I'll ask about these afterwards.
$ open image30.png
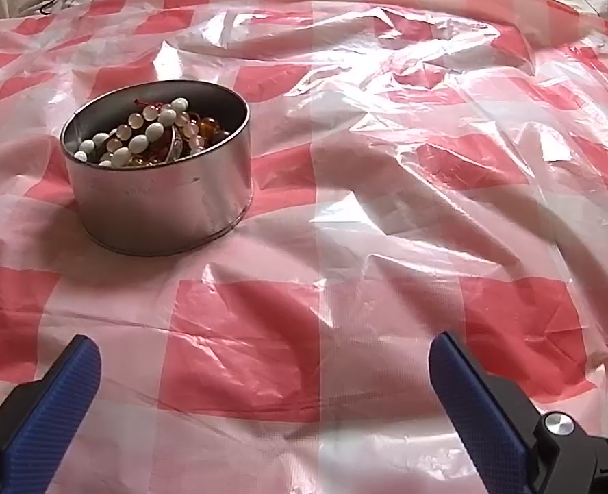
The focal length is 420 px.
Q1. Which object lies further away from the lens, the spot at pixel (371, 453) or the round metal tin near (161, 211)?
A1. The round metal tin near (161, 211)

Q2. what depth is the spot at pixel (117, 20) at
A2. 37.5 cm

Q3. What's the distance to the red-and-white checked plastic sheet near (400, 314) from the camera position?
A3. 15.2 cm

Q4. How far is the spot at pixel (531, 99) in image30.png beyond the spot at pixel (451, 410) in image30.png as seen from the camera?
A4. 17.6 cm

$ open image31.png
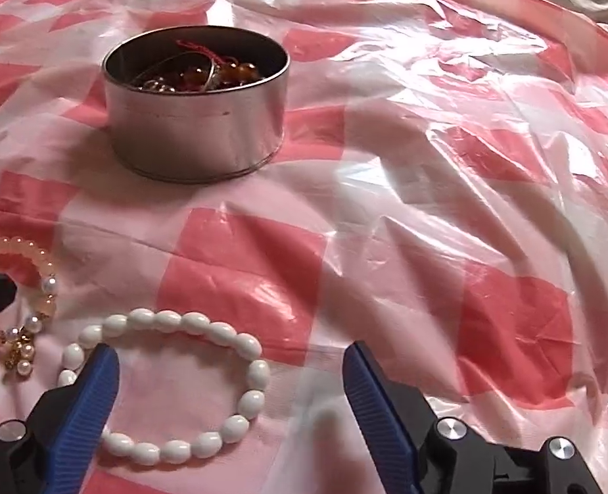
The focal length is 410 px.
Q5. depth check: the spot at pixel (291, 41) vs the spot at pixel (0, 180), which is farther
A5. The spot at pixel (291, 41)

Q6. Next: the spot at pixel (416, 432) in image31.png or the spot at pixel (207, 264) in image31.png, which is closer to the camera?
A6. The spot at pixel (416, 432) in image31.png

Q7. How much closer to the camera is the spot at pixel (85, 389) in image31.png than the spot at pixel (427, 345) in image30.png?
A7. 6.0 cm

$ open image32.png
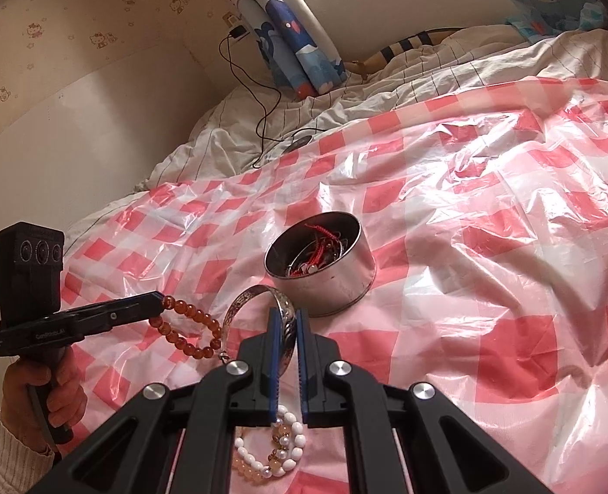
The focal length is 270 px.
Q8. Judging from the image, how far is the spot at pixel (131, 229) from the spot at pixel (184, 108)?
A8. 71.9 cm

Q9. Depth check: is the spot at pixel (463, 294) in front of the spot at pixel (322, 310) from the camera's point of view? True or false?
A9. True

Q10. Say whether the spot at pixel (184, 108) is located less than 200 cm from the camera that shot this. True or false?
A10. True

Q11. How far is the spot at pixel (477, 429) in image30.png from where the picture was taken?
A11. 8.0 cm

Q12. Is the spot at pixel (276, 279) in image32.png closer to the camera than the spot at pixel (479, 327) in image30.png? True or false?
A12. False

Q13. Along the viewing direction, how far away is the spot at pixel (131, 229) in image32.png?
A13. 48.5 cm

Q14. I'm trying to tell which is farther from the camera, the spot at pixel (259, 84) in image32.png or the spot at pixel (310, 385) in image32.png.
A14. The spot at pixel (259, 84) in image32.png

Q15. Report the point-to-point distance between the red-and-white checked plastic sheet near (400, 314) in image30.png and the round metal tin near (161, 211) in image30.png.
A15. 10.7 cm

